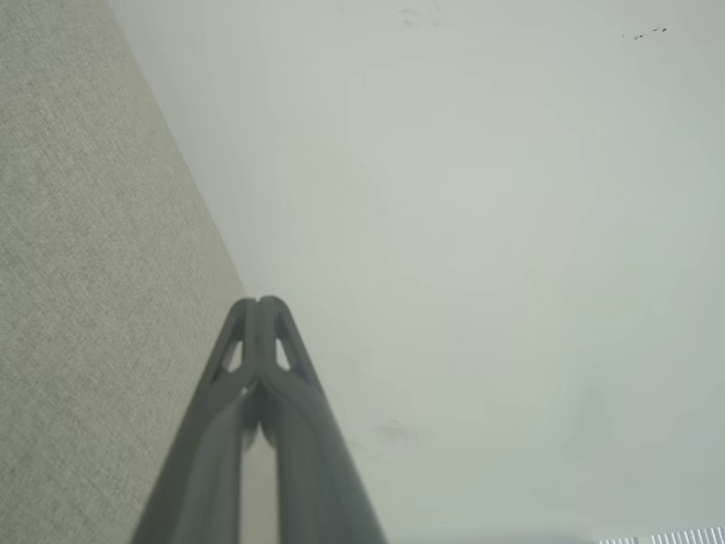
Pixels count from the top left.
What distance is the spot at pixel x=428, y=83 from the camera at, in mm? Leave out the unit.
565

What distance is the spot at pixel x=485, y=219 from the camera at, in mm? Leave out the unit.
674

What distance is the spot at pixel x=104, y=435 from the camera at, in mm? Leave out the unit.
201

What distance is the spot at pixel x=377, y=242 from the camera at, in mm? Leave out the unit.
682

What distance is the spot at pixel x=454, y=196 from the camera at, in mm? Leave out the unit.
650

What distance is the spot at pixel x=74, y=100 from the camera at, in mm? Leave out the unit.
236

